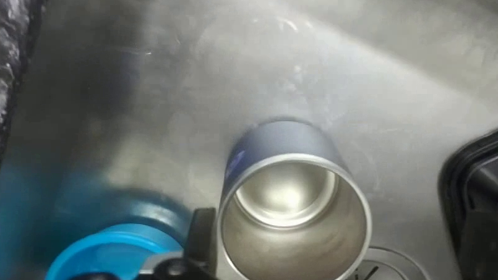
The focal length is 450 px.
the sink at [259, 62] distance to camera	32.5 cm
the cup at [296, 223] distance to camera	35.2 cm
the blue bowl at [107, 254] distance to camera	34.6 cm
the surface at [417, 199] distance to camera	34.6 cm
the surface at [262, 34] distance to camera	32.0 cm
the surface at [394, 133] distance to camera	33.4 cm
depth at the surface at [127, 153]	34.4 cm
